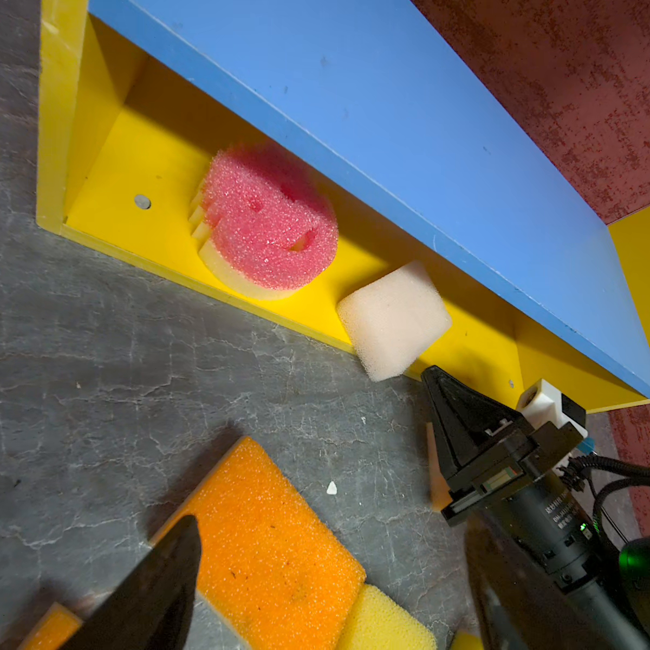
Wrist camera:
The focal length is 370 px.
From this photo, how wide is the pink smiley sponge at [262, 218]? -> I'd estimate 98 millimeters.
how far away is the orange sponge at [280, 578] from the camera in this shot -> The orange sponge at [280, 578] sits about 202 millimeters away.
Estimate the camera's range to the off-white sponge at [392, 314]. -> It's 297 millimeters away.
